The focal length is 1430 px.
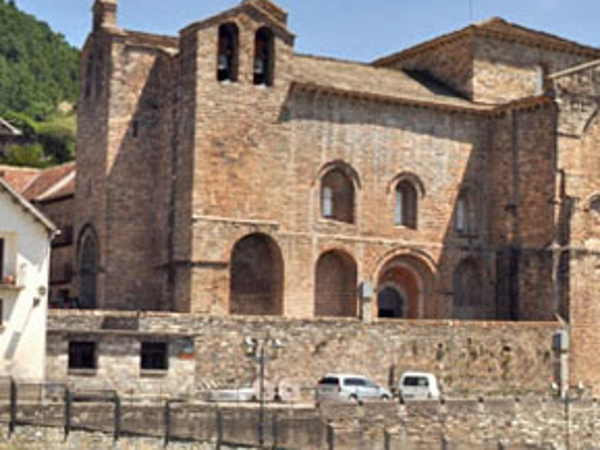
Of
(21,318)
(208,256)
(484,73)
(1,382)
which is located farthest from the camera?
(484,73)

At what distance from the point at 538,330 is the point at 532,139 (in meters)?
7.25

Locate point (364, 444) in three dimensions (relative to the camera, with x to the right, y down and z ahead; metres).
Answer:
(1.60, 5.40, 35.61)

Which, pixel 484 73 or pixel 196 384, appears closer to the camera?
pixel 196 384

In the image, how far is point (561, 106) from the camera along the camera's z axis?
163 feet

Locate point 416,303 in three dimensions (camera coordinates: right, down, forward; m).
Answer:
(4.11, 2.79, 50.61)

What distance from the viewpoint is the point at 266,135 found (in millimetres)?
46567

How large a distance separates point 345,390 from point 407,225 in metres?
11.7

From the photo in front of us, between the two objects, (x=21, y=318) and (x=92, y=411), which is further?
(x=21, y=318)

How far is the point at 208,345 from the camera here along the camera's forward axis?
40523mm

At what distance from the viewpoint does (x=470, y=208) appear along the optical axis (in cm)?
5146

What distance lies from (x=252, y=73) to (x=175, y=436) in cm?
1718

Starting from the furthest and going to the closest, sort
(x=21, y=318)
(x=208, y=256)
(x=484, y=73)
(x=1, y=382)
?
(x=484, y=73) > (x=208, y=256) > (x=21, y=318) > (x=1, y=382)

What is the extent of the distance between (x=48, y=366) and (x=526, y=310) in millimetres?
18388

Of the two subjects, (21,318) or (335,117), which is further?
(335,117)

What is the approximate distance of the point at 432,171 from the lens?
166ft

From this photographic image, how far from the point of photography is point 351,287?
4897 centimetres

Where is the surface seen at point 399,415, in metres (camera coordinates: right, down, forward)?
(2.69, 5.12, 38.74)

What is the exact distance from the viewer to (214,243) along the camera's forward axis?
1778 inches

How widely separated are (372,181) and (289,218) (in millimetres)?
3714

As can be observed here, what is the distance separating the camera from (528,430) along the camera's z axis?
42768 mm

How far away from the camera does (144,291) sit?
46.7m

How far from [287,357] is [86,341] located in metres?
6.08
